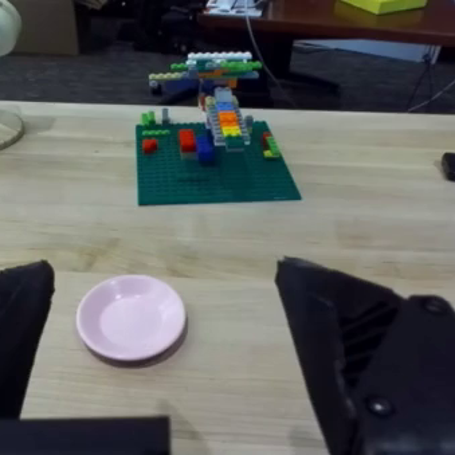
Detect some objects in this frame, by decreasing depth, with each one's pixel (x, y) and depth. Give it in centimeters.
- green lego baseplate: [163, 176], 51.0 cm
- pink plate: [124, 317], 36.2 cm

